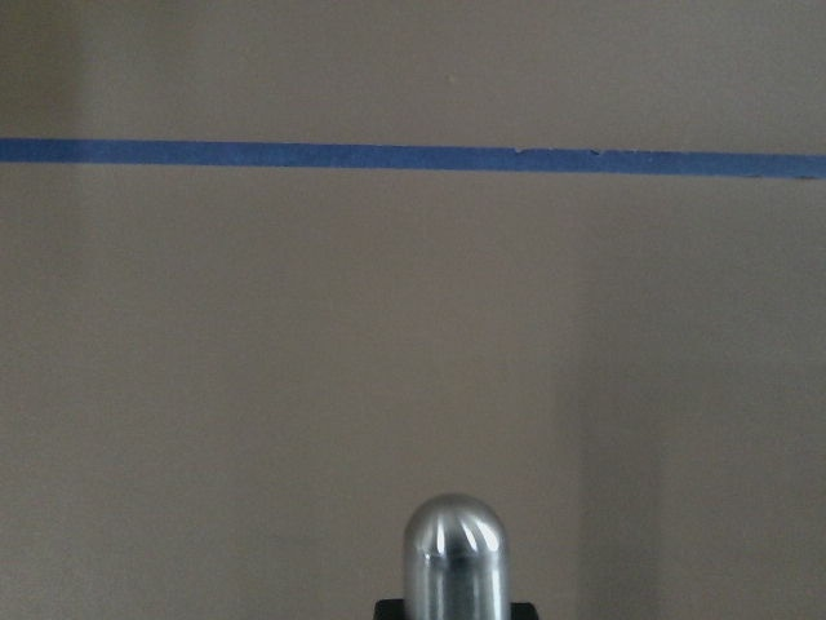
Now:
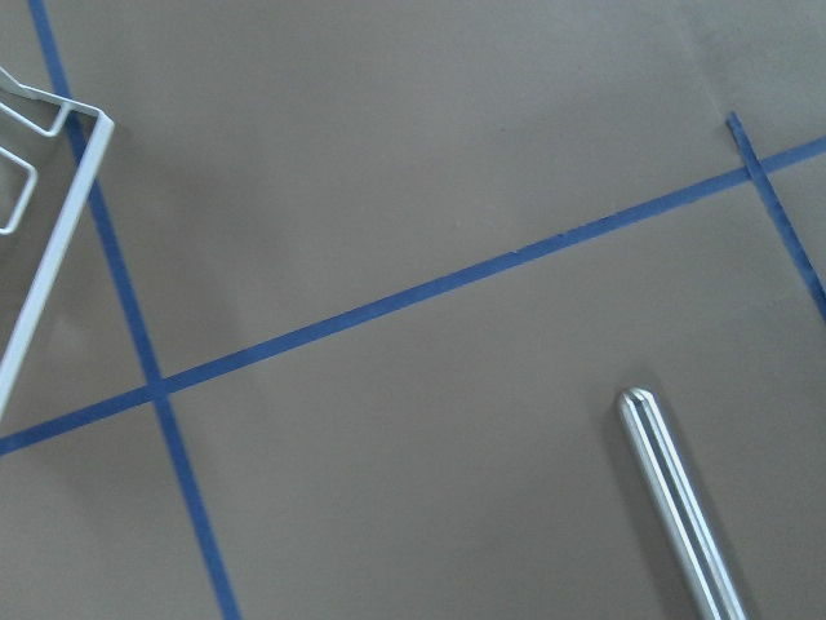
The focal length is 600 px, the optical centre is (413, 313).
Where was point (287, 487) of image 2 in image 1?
[63, 354]
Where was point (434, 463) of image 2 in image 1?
[280, 401]
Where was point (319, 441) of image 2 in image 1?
[131, 308]
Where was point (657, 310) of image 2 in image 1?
[686, 314]
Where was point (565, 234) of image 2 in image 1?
[601, 154]
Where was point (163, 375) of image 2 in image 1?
out of view
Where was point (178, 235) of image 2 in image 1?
out of view
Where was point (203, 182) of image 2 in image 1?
out of view
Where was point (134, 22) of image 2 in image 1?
out of view
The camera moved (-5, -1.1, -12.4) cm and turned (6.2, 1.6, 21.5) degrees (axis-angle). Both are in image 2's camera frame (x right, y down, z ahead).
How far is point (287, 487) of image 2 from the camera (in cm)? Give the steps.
In image 1: (63, 354)
Lens distortion: small
Corrected for the turn = (63, 354) rotated by (-6.2, -1.6, -21.5) degrees = (85, 555)
Shift in x = 85 - 287 = -202 px
Pixels from centre = 85 - 413 = -328 px
Depth = (focal length × move right - pixels from centre × move ahead) / shift = (600 × (-5) - (-328) × (-12.4)) / (-202) = (-3000 - 4067.2) / (-202) = -7067.2 / (-202) = 35.0 cm
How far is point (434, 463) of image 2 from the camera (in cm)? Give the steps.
In image 1: (280, 401)
Lens distortion: small
Corrected for the turn = (280, 401) rotated by (-6.2, -1.6, -21.5) degrees = (314, 516)
Shift in x = 314 - 434 = -120 px
Pixels from centre = 314 - 413 = -99 px
Depth = (focal length × move right - pixels from centre × move ahead) / shift = (600 × (-5) - (-99) × (-12.4)) / (-120) = (-3000 - 1227.6) / (-120) = -4227.6 / (-120) = 35.2 cm
